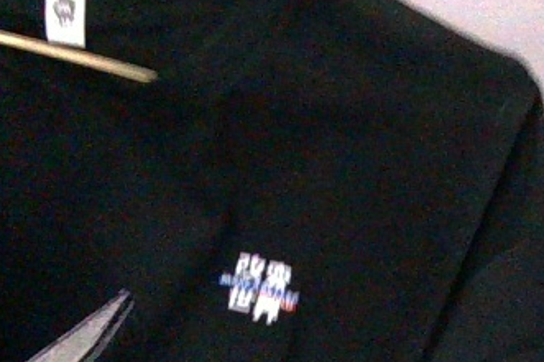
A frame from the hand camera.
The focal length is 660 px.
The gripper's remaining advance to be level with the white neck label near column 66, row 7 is 9 inches.
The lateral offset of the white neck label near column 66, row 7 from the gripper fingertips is 5 inches left.
